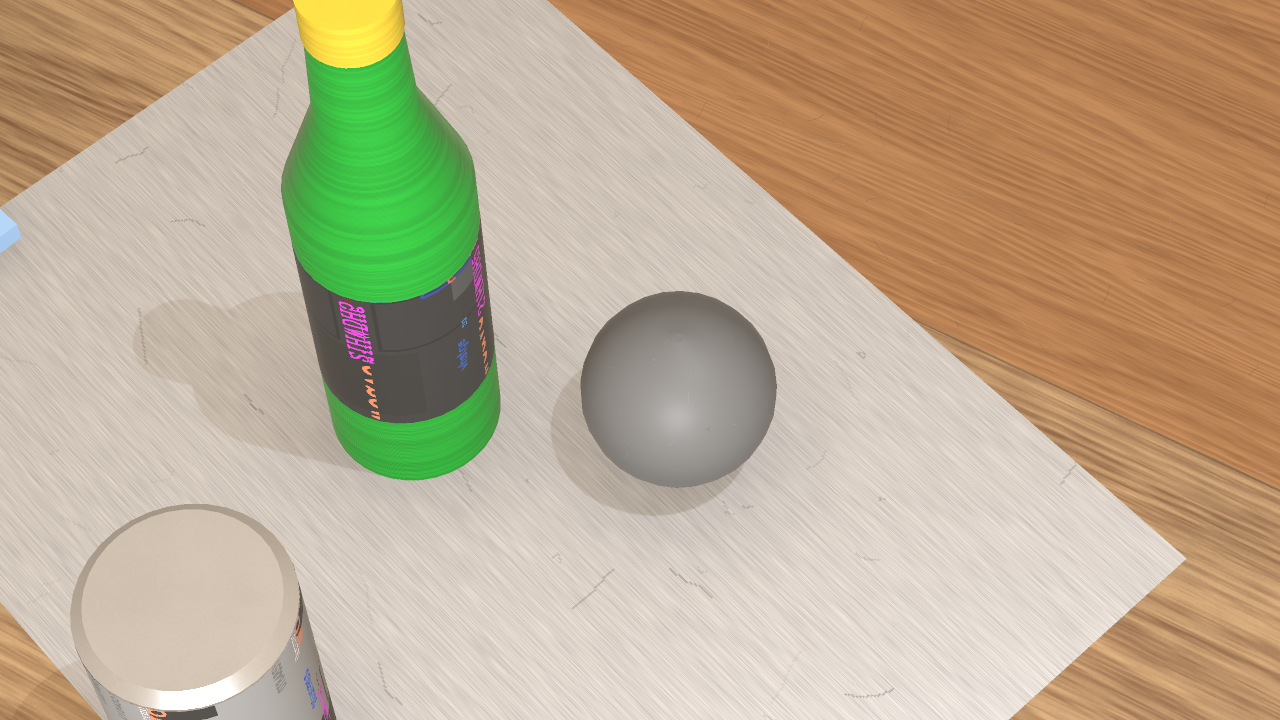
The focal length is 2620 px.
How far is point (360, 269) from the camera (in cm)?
79.6
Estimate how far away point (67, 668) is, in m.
0.87
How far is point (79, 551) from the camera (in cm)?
89.7
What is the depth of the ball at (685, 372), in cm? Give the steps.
Actual size ≈ 6.6 cm
Edges: (637, 478), (719, 300)
Size in pixels = √((719 - 637)² + (478 - 300)²) = 196 px
Distance from the camera = focal length · actual size / size in pixels = 2620 · 6.6 / 196 = 88.2 cm
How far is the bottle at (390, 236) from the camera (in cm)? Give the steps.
Actual size ≈ 5.9 cm
Edges: (293, 248), (481, 225)
Size in pixels = √((481 - 293)² + (248 - 225)²) = 189 px
Distance from the camera = focal length · actual size / size in pixels = 2620 · 5.9 / 189 = 81.8 cm
